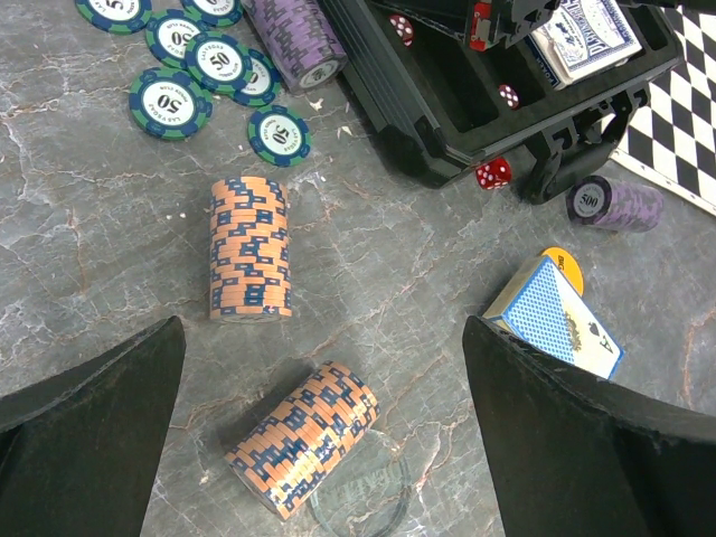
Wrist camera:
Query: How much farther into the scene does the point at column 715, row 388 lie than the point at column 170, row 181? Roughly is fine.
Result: Roughly 7 inches
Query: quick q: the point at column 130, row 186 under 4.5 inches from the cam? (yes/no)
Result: No
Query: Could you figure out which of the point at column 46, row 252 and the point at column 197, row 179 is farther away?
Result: The point at column 197, row 179
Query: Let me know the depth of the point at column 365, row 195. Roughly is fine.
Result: Roughly 12 inches
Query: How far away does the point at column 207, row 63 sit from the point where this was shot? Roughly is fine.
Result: Roughly 11 inches
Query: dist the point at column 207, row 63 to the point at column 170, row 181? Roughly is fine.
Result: Roughly 3 inches
